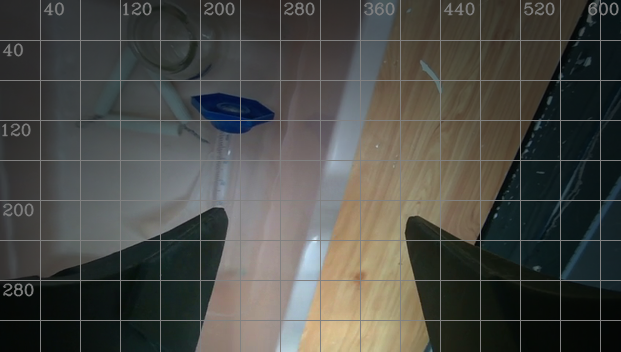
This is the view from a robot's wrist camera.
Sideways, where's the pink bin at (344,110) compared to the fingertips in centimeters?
1.1 centimeters right
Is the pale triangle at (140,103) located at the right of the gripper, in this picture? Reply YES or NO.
NO
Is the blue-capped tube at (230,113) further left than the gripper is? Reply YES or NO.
YES
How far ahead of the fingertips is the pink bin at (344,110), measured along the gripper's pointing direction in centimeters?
About 1.3 centimeters
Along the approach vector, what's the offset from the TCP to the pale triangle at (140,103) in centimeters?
About 11.2 centimeters
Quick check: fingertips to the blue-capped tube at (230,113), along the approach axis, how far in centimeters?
About 8.8 centimeters
